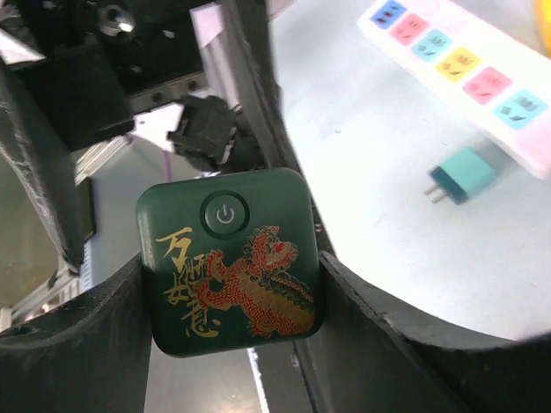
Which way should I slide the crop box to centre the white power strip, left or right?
right

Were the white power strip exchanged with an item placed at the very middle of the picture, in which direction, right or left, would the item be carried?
right

